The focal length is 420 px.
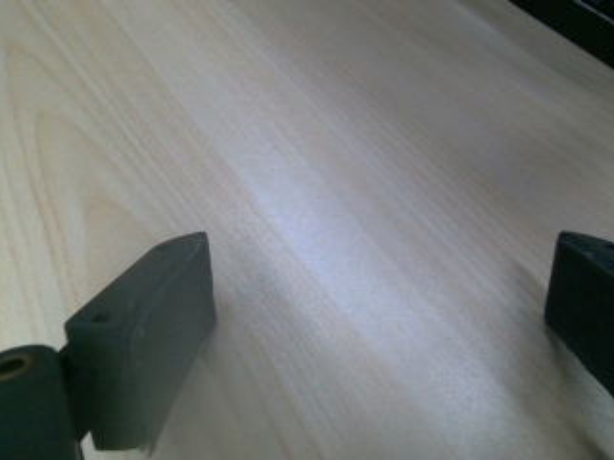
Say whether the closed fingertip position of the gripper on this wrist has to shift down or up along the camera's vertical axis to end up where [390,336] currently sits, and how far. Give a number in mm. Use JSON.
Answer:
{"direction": "down", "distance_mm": 19}

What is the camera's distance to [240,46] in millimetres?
153

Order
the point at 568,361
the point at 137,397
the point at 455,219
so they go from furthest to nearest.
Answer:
the point at 455,219, the point at 568,361, the point at 137,397

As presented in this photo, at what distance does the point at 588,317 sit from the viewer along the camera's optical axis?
72 mm

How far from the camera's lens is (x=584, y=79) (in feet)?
0.432

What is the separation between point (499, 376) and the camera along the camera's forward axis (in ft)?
0.298

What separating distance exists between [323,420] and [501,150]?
9.1 centimetres

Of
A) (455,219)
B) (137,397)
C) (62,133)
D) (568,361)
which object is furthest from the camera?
(62,133)

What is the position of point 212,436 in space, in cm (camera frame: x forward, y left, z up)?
(9.1, 2.0, -4.4)

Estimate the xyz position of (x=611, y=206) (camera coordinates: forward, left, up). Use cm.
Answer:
(10.9, -8.5, 0.7)

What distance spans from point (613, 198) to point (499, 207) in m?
0.033

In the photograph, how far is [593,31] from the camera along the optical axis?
133 mm

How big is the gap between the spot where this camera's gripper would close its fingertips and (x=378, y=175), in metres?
0.024

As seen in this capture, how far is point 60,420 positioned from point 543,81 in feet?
0.504

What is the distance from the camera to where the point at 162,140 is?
0.134 meters

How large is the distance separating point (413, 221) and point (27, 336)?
0.330ft

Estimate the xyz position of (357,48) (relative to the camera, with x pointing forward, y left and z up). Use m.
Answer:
(0.148, -0.018, 0.065)

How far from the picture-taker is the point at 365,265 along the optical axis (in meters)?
0.107

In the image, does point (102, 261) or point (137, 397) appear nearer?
point (137, 397)

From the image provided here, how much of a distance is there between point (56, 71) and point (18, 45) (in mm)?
24

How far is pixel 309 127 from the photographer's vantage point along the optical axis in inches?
5.17

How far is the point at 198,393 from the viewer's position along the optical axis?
9.6 cm

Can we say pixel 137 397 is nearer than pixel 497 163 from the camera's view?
Yes

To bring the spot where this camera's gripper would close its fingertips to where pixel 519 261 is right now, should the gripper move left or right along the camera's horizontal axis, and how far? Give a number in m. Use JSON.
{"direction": "right", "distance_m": 0.036}

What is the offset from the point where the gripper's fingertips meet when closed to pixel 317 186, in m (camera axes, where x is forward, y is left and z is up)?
(0.009, 0.015, 0.019)

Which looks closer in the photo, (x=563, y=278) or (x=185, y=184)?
(x=563, y=278)

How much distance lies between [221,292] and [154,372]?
0.041m
